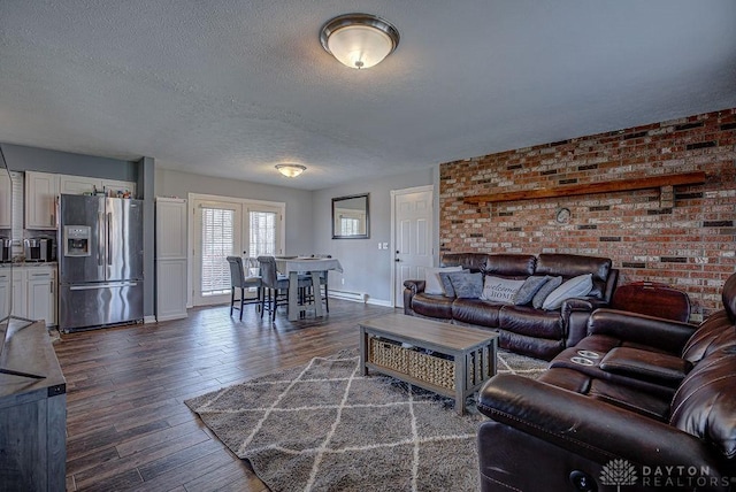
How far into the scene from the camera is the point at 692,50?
7.53ft

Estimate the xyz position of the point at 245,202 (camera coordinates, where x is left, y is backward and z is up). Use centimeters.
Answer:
(242, -695, 85)

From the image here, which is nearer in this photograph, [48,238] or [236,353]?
[236,353]

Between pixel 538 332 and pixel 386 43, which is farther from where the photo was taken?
pixel 538 332

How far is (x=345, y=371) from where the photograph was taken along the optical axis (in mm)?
3119

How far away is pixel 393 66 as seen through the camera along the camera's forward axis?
8.24 feet

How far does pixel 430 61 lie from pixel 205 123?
2.48 m

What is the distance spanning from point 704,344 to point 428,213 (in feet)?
14.0

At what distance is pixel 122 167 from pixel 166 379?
12.9 feet

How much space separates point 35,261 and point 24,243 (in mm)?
286

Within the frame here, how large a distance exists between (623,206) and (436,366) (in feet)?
9.76

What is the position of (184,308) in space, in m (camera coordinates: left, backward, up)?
(2.86, -5.47, -0.98)

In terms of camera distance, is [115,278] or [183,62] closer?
[183,62]

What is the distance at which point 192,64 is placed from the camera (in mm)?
2502

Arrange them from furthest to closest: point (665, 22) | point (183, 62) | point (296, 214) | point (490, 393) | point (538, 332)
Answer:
point (296, 214)
point (538, 332)
point (183, 62)
point (665, 22)
point (490, 393)

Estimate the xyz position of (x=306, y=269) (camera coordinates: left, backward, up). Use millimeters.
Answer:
(903, -5156, -346)

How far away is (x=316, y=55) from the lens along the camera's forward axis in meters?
2.37

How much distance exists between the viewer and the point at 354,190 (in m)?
7.12

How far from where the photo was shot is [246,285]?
542 cm

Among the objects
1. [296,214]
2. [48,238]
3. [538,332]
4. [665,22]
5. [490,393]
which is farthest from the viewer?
[296,214]

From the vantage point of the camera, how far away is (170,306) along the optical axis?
5.34 meters

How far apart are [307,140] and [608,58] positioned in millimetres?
3053

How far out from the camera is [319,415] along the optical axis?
2.36 m
